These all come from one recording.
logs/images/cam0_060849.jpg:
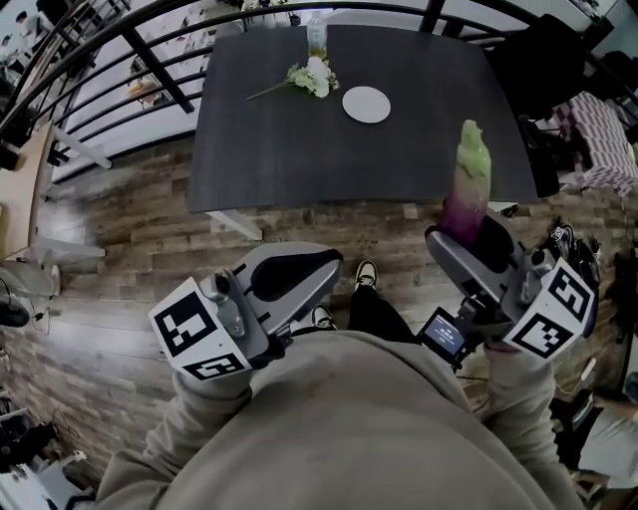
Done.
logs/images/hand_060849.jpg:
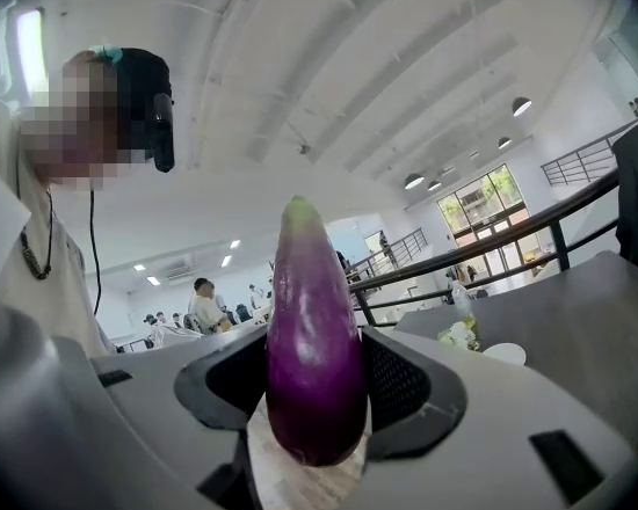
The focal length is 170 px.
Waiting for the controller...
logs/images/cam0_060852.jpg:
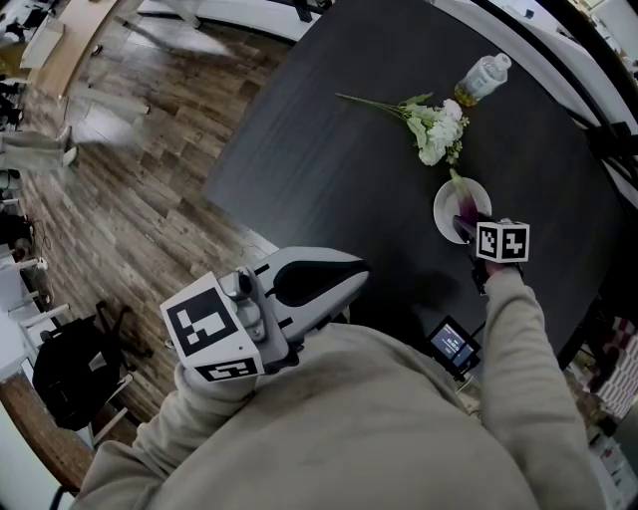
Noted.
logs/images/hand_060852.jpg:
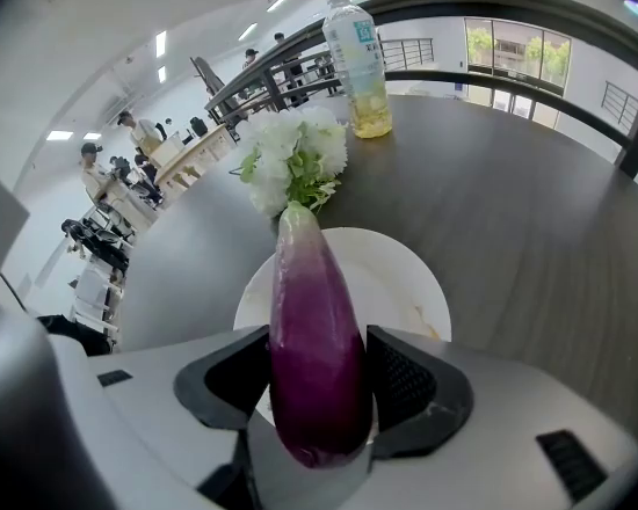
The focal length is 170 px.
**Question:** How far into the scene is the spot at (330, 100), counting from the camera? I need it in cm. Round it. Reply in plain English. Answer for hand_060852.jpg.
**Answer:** Maybe 44 cm.

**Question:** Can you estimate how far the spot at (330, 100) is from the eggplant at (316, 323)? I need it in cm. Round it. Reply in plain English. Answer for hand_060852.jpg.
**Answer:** Roughly 63 cm.

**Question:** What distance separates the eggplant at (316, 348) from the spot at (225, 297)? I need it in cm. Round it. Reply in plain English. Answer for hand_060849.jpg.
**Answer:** I'd say 726 cm.

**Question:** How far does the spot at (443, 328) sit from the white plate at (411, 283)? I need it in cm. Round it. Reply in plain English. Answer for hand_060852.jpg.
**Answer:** About 3 cm.

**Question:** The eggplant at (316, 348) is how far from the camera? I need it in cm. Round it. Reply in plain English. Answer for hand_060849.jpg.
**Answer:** That's 7 cm.

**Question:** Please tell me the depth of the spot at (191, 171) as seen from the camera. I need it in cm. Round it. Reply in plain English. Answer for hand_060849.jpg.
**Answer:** 222 cm, roughly.

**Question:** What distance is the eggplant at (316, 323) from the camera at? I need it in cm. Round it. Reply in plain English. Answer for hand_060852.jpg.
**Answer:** Looks like 7 cm.

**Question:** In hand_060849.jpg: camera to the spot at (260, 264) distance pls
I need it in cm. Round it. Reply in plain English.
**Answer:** Around 694 cm.

